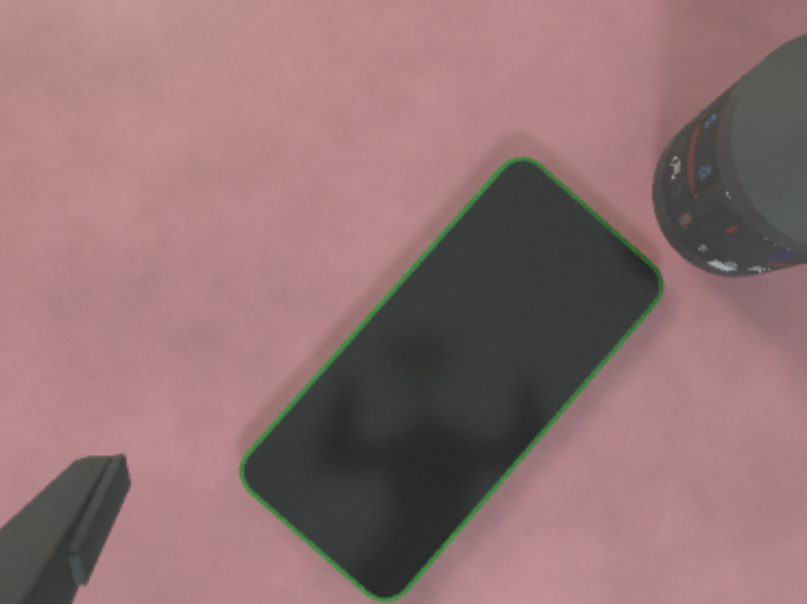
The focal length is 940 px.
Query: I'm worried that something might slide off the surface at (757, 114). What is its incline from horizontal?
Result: 54 deg
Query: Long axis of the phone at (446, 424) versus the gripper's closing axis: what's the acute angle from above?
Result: 48 deg
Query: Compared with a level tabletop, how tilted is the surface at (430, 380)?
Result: 0 deg
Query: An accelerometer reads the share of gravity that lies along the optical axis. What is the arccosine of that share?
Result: 3 deg
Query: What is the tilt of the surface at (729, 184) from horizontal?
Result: 89 deg
